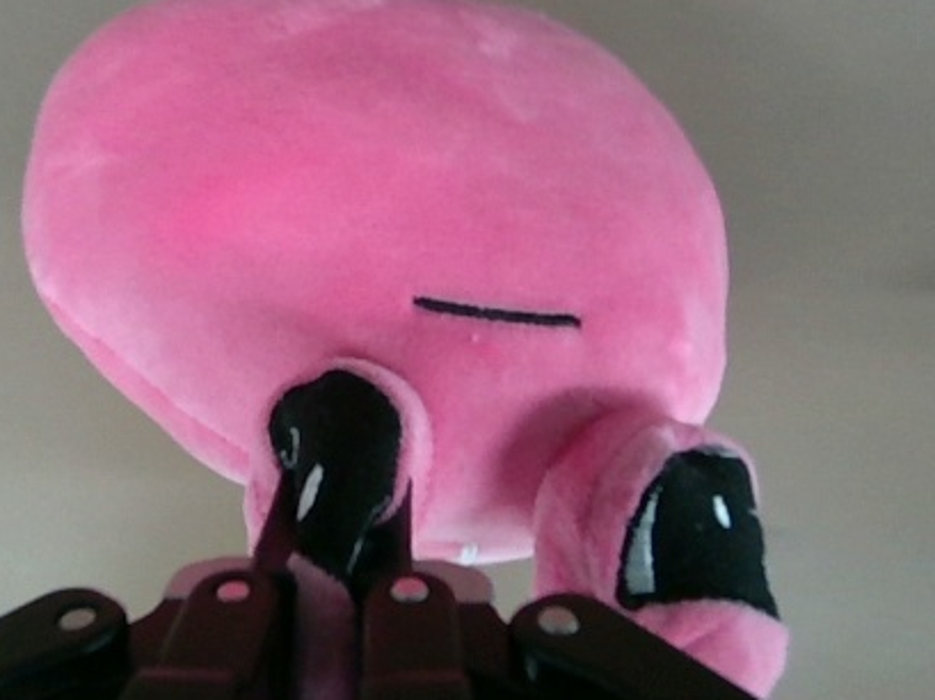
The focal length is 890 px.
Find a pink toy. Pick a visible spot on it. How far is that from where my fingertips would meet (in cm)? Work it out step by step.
Where the fingertips would meet: pixel (342, 557), depth ≈ 16.4 cm
Pink toy: pixel (373, 229), depth ≈ 17.9 cm
Forward = object depth - fingertip depth = 17.9 - 16.4 = 1.5 cm
Right of the fingertips ≈ 0.5 cm
Down from the fingertips ≈ -6.1 cm
Total distance = √(forward² + right² + down²) = √(1.5² + 0.5² + (-6.1)²) = 6.3 cm
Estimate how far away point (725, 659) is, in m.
0.139
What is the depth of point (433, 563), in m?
0.136
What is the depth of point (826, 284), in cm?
42.7
